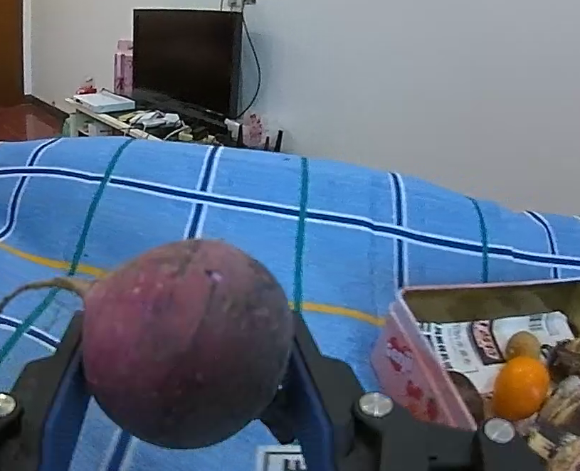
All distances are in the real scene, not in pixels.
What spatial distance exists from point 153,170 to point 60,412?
0.285 metres

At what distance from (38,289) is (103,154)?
5.53 inches

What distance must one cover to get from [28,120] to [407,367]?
4.057 metres

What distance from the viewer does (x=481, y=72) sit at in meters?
1.168

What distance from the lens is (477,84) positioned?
119.0cm

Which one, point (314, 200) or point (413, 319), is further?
point (314, 200)

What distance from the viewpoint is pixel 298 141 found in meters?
1.706

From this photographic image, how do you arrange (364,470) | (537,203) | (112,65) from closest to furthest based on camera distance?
(364,470)
(537,203)
(112,65)

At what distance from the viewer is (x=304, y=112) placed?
1644 millimetres

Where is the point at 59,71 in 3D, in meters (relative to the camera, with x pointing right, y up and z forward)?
(-1.909, 1.412, 3.147)

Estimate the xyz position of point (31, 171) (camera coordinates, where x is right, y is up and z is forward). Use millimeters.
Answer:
(-218, 55, 322)

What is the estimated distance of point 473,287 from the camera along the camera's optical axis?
26.0 cm

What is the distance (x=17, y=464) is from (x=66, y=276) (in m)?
0.239

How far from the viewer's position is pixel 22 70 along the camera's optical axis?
361.2cm

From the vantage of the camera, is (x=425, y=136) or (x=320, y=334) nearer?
(x=320, y=334)

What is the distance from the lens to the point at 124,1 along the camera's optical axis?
88.77 inches

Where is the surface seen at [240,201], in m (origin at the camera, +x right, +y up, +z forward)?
(-0.038, 0.026, 0.332)

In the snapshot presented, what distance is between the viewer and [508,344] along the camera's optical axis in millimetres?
262

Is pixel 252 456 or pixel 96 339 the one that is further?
pixel 252 456

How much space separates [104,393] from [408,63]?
4.710 feet

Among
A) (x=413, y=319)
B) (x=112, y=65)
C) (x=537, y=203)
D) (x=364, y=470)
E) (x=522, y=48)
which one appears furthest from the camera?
(x=112, y=65)

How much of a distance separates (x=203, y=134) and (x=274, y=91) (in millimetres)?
343

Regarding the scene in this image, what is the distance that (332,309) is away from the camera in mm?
287
